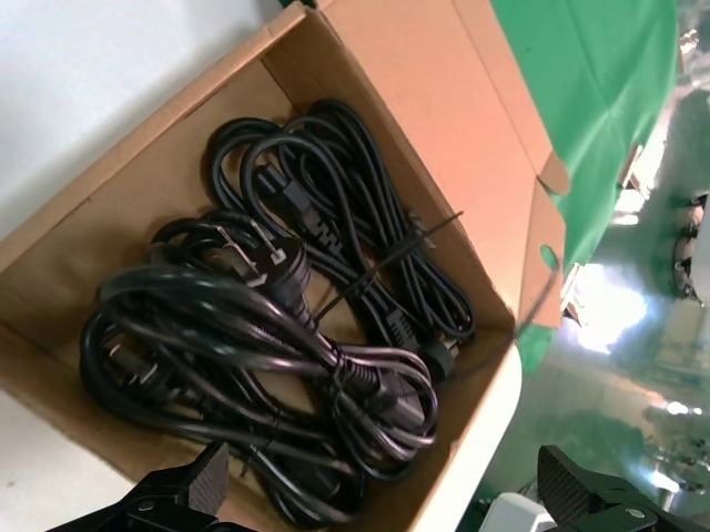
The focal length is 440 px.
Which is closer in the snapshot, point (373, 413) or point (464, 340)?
point (373, 413)

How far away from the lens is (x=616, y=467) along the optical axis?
254.1cm

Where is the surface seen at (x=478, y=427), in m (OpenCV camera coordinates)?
(0.102, 0.134, 0.364)

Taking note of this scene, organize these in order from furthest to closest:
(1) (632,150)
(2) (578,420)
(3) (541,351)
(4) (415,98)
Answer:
(2) (578,420)
(1) (632,150)
(3) (541,351)
(4) (415,98)

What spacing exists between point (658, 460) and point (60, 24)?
3.880 metres

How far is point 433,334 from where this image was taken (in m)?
0.290

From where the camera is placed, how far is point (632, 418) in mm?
2656

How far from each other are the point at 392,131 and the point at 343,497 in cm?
21.5

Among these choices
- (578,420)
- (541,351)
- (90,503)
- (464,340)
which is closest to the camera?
(90,503)

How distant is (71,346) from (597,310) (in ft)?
8.222

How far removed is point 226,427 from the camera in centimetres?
22.1

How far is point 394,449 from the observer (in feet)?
0.738

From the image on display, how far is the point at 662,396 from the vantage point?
2971 millimetres

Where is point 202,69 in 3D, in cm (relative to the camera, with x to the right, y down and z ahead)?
(-7.8, -10.1, 21.8)

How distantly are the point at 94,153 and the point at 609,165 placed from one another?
0.540 metres

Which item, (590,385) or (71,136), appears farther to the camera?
(590,385)

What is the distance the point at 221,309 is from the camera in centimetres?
16.2

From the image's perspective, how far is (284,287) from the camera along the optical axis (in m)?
0.174

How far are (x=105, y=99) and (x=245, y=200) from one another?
75 mm

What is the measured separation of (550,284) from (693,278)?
3.095m

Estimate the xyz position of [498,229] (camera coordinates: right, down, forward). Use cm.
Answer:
(10.2, -2.8, 31.4)

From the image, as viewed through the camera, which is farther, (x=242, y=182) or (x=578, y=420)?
(x=578, y=420)

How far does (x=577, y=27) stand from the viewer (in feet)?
1.498
